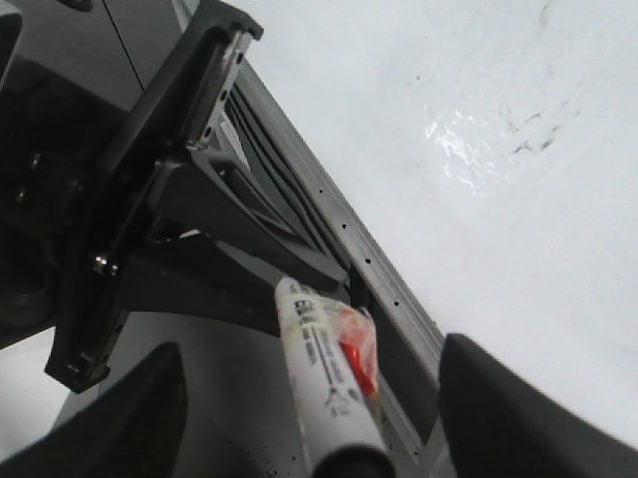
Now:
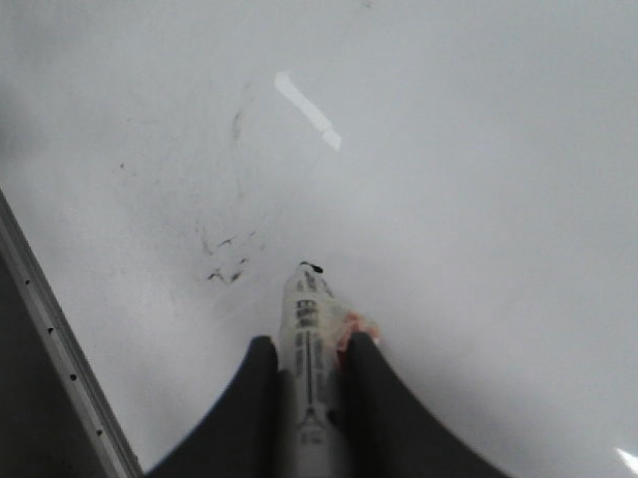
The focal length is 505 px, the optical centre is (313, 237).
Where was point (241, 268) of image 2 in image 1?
[553, 135]
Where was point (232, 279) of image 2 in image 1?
[542, 147]
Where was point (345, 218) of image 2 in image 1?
out of view
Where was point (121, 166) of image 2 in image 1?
[417, 78]
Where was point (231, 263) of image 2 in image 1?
[540, 133]
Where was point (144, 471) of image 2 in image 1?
[443, 333]
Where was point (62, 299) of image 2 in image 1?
[355, 200]
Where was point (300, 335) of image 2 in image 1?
moved
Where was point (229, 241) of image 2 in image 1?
[537, 115]
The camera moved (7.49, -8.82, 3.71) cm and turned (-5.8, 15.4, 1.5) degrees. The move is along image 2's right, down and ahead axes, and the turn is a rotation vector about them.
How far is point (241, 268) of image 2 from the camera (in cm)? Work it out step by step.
In image 1: (553, 135)
Lens distortion: small
Corrected for the turn = (553, 135) rotated by (5.8, -15.4, -1.5) degrees = (403, 87)
Parallax in y = 87 - 268 = -181 px
Pixels from centre = 87 - 237 = -150 px
Depth = (focal length * move down - pixels from centre * move ahead) / parallax = (505 * (-8.82) - (-150) * 3.71) / (-181) = (-4454.1 - (-556.5)) / (-181) = -3897.6 / (-181) = 21.5 cm
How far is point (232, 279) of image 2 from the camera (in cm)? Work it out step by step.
In image 1: (542, 147)
Lens distortion: small
Corrected for the turn = (542, 147) rotated by (5.8, -15.4, -1.5) degrees = (393, 98)
Parallax in y = 98 - 279 = -181 px
Pixels from centre = 98 - 237 = -139 px
Depth = (focal length * move down - pixels from centre * move ahead) / parallax = (505 * (-8.82) - (-139) * 3.71) / (-181) = (-4454.1 - (-515.69)) / (-181) = -3938.41 / (-181) = 21.8 cm
